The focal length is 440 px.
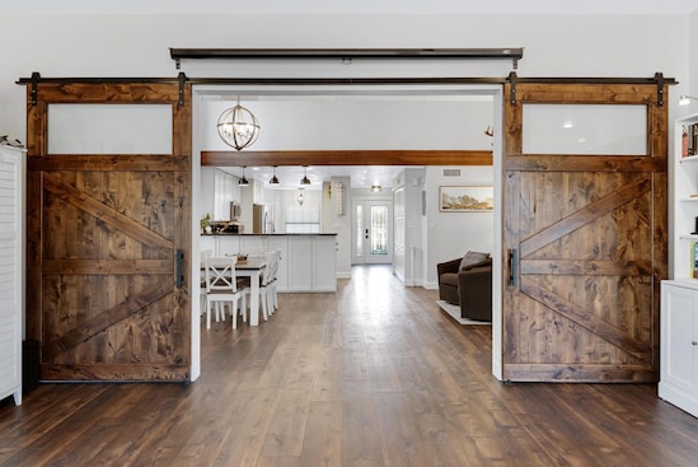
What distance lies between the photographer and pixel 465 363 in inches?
160

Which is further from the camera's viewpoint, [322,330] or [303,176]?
[303,176]

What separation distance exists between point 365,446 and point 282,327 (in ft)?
9.92

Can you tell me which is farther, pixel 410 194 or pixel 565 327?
pixel 410 194

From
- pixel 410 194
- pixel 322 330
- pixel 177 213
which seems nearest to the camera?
pixel 177 213

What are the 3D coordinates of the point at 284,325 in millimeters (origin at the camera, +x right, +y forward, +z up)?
(-817, 5554, -1145)

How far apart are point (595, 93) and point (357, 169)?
619 centimetres

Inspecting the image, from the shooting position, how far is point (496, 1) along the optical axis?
3437 mm

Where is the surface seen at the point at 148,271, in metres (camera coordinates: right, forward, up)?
(-1.61, 3.52, -0.30)

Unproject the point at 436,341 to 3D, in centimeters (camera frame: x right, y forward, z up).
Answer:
(93, 478, -115)

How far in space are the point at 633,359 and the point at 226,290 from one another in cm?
417

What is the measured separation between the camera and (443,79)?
357cm

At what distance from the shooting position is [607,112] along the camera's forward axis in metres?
3.62

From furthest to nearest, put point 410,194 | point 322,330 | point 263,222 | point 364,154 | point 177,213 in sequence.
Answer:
point 263,222, point 410,194, point 364,154, point 322,330, point 177,213

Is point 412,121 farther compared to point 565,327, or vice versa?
point 412,121

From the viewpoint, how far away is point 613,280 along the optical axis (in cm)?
361

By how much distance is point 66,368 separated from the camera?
351 centimetres

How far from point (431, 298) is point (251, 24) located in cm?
541

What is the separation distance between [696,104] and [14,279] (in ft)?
17.3

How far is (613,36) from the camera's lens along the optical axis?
364 cm

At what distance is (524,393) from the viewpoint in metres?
3.37

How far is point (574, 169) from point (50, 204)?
13.8 feet

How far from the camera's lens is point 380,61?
11.8 feet
